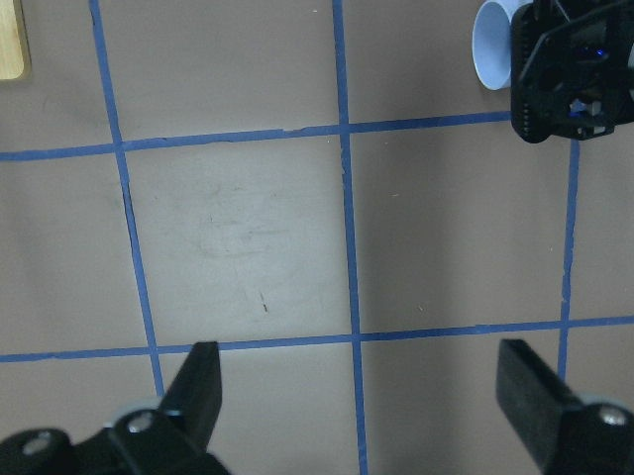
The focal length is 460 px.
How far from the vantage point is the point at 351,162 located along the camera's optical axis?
0.49 metres

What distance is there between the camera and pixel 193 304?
0.53 meters

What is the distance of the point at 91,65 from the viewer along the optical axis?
0.47 meters

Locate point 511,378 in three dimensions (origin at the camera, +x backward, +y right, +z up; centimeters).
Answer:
(-13.3, 5.4, -4.1)

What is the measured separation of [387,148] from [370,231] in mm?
90

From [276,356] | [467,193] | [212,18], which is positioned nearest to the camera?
[212,18]

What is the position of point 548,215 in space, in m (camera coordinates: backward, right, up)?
(-0.502, 0.242, 0.022)

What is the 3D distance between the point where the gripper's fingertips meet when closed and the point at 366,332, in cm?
38.7

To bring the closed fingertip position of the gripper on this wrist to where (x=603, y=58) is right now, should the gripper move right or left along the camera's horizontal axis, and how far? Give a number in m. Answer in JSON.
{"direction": "right", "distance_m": 0.154}

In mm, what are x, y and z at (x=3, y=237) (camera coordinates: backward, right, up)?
(-513, -358, -1)

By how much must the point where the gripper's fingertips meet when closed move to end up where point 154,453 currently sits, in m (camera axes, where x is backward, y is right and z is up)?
(0.071, -0.044, -0.003)

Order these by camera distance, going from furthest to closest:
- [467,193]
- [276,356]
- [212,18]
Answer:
1. [276,356]
2. [467,193]
3. [212,18]

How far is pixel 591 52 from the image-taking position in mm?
276

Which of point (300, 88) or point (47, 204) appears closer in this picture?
point (300, 88)

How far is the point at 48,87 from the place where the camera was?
0.47 m

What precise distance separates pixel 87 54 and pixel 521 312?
21.29 inches

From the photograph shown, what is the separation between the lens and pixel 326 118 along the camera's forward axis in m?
0.48

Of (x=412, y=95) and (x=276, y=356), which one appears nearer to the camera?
(x=412, y=95)

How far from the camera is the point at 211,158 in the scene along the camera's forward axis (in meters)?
0.49

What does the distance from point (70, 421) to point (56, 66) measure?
1.362 feet

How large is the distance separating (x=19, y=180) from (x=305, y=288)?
0.33 metres

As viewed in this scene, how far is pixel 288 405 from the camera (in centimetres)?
56.1

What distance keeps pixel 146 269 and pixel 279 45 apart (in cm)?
28.3

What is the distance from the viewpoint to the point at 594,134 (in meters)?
0.35

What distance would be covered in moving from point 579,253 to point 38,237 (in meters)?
0.60

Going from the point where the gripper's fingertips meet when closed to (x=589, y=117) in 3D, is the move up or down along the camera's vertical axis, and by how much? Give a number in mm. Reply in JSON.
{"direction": "up", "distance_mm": 112}

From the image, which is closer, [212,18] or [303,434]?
[212,18]
